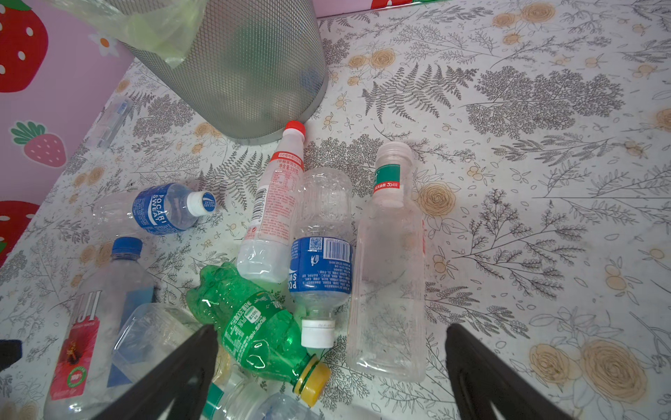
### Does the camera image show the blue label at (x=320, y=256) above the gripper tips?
yes

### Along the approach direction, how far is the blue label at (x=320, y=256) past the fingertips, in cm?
11.1cm

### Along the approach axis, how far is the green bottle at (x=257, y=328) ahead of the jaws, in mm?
78mm

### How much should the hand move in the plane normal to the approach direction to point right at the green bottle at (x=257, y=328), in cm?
6.3cm left, 9.7cm down

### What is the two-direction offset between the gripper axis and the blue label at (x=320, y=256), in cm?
0.8cm left, 4.8cm down

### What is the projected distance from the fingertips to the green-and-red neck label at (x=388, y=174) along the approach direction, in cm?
16.9cm

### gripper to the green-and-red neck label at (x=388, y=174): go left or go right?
right

